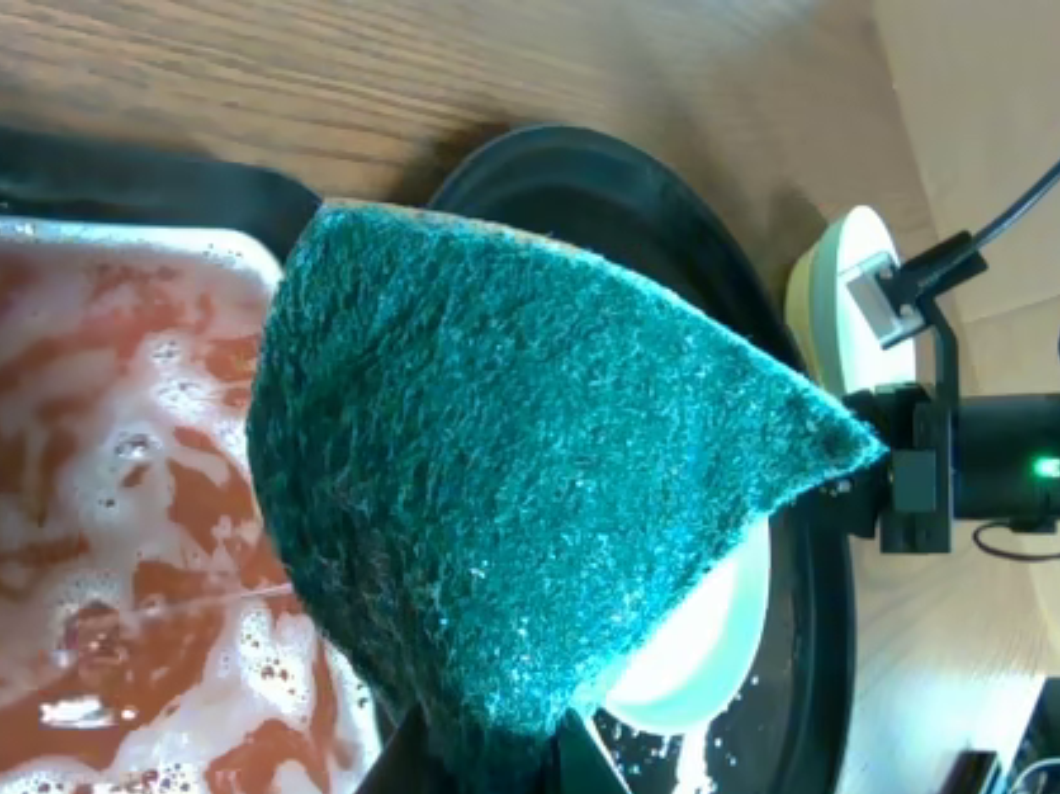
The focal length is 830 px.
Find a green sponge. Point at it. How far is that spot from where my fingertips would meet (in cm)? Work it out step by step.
Where the fingertips would meet: at (483, 750), depth ~ 9.5 cm
Green sponge: at (531, 442), depth ~ 8.8 cm
Ahead = object depth - fingertip depth = 8.8 - 9.5 = -0.7 cm
Right of the fingertips ~ 0.5 cm
Down from the fingertips ~ -3.5 cm
Total distance = sqrt(ahead**2 + right**2 + down**2) = sqrt((-0.7)**2 + 0.5**2 + (-3.5)**2) = 3.6 cm
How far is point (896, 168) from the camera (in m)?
0.828
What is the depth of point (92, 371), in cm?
20.5
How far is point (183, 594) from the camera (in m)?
0.213
